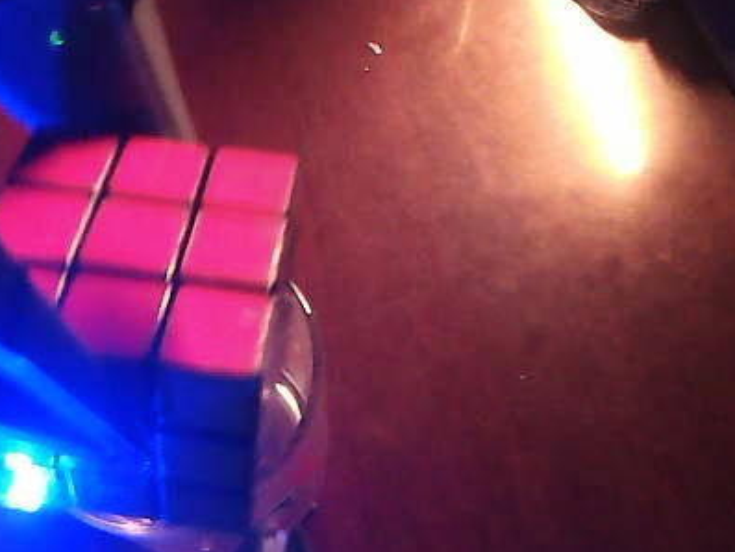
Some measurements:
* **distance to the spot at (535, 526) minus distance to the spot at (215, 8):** -3.7 in
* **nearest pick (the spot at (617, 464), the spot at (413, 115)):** the spot at (617, 464)
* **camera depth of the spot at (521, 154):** 14.1 in
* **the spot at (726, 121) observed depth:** 14.3 in
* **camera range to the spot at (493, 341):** 12.7 in
